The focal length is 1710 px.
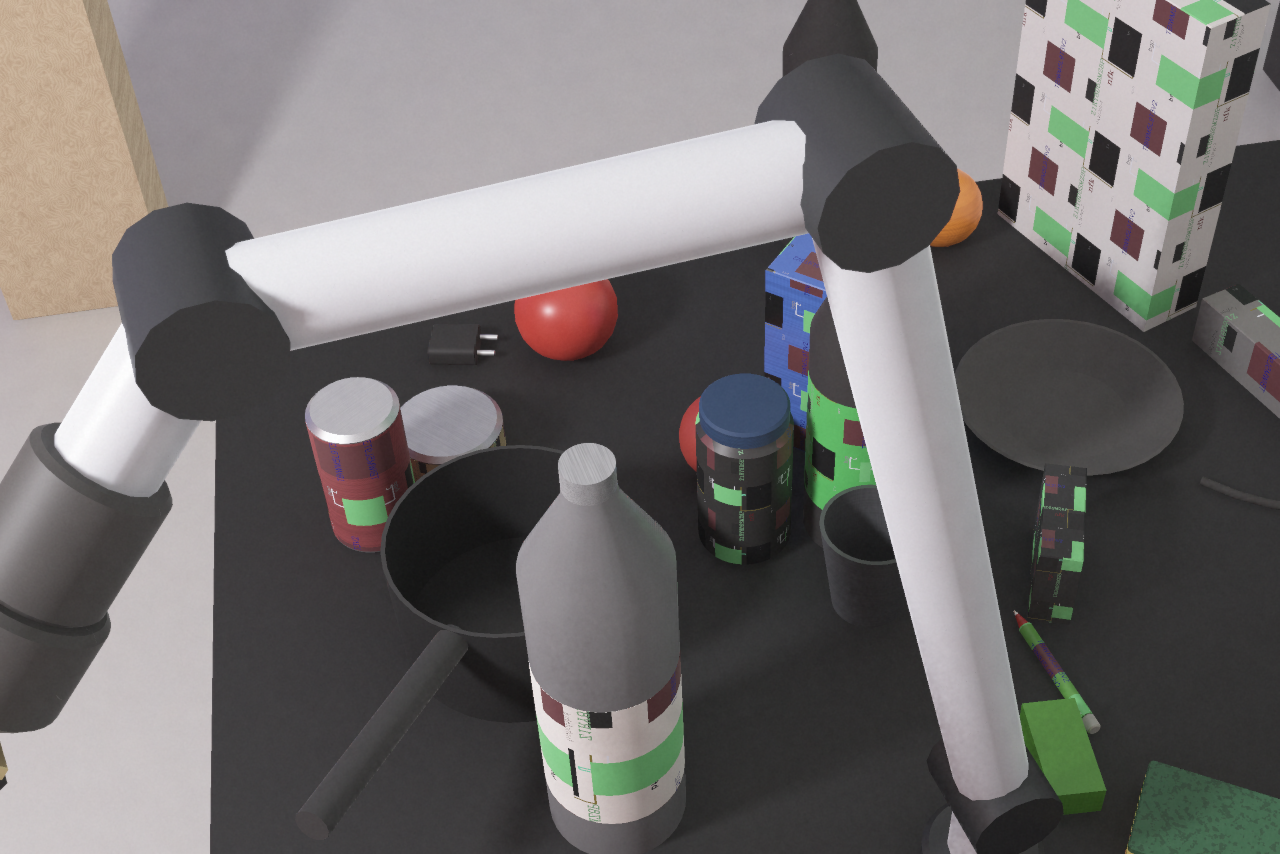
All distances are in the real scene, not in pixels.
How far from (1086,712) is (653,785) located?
0.987ft

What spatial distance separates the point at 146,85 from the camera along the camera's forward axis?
114.62 inches

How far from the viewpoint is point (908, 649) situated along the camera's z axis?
117.7 centimetres

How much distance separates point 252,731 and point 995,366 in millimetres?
631

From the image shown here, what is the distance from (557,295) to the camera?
4.414 feet

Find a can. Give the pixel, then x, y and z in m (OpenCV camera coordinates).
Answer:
(450,425), at (-0.144, -0.001, 1.301)

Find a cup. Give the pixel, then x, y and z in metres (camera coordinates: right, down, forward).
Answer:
[862,539], at (0.156, 0.079, 1.204)

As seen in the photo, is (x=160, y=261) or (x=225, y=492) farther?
(x=225, y=492)

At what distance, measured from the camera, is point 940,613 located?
0.813m

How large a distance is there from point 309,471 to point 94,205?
3.973ft

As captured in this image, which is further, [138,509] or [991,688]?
[991,688]

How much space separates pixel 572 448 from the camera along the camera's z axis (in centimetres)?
89.1

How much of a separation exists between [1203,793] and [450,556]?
53.6cm

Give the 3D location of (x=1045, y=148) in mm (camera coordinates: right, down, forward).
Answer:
(334, -229, 1411)

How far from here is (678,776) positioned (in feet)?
3.454

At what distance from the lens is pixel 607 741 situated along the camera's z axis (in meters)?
0.982

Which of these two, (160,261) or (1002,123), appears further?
(1002,123)

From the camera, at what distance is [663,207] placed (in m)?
0.608

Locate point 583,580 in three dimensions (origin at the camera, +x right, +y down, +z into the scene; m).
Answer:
(-0.030, 0.081, 0.900)
